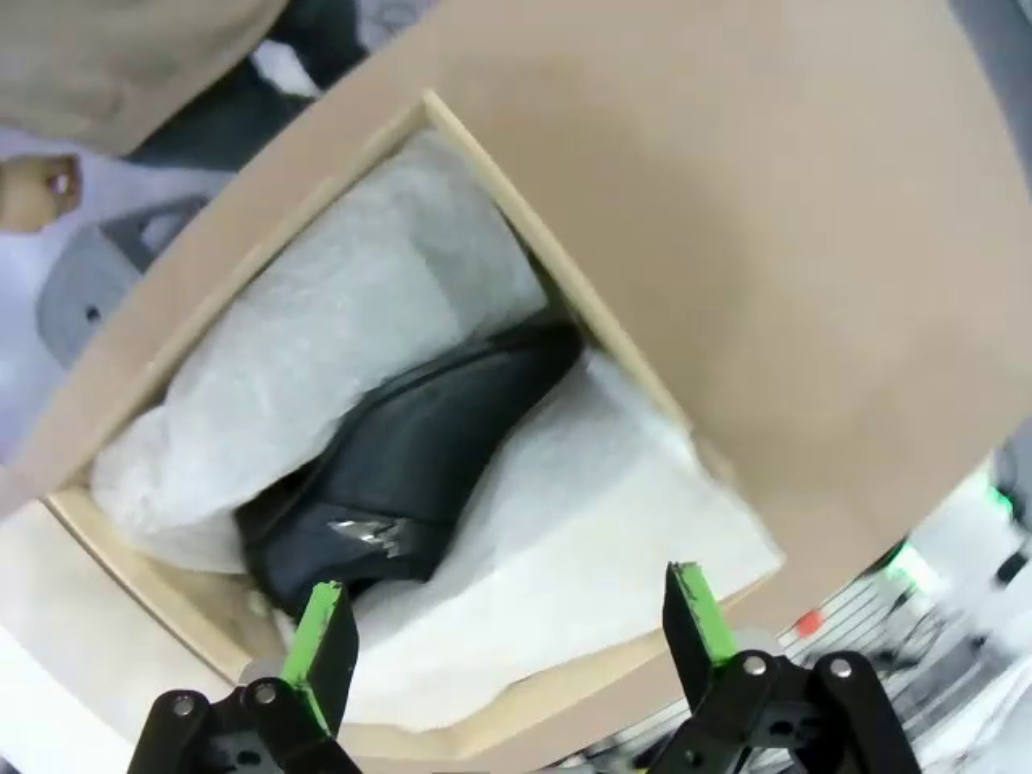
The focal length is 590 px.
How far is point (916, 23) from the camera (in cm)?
32.2
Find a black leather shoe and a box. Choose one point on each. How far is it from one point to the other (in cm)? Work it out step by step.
Black leather shoe: pixel (371, 511), depth ~ 33.3 cm
Box: pixel (771, 197), depth ~ 37.1 cm
Difference across the image ~ 33.9 cm
Depth difference = 37.1 - 33.3 = 3.8 cm
Total distance = sqrt(difference across the image**2 + depth difference**2) = sqrt(33.9**2 + 3.8**2) = 34.1 cm
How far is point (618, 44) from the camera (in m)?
0.331
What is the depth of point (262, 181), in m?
0.345
